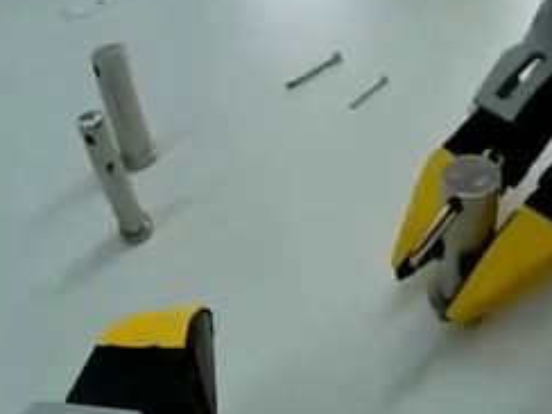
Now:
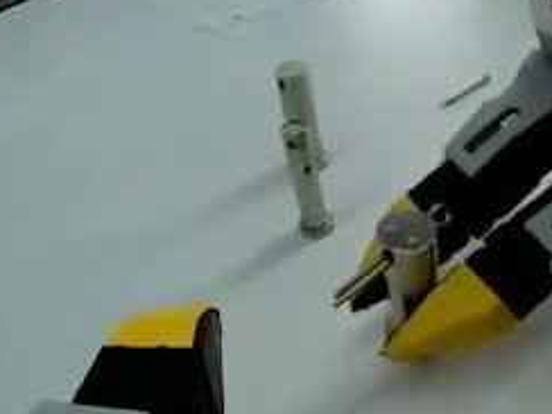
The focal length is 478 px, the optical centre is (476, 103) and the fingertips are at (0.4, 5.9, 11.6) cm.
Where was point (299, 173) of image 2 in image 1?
[103, 172]
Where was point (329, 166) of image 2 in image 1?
[158, 158]
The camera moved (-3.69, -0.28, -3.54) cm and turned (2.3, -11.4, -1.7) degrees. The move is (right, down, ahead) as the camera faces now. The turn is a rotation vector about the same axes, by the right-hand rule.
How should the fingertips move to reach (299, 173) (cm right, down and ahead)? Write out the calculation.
In image 1: (103, 172)
Lens distortion: too large to triangulate
Estimated depth ≈ 20.8 cm
Right of the camera ≈ -8.2 cm
Down from the camera ≈ 3.2 cm
Offset = (right, down, depth) - fingertips = (-8.2, 3.2, 20.8) - (0.4, 5.9, 11.6) = (-8.6, -2.7, 9.2) cm
Between the fingers? no
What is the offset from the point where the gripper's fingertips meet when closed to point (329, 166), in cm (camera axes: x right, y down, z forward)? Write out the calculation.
In image 1: (158, 158)
Lens distortion: too large to triangulate
Estimated depth ≈ 27.8 cm
Right of the camera ≈ -8.9 cm
Down from the camera ≈ 3.8 cm
Offset = (right, down, depth) - fingertips = (-8.9, 3.8, 27.8) - (0.4, 5.9, 11.6) = (-9.3, -2.1, 16.2) cm
Between the fingers? no
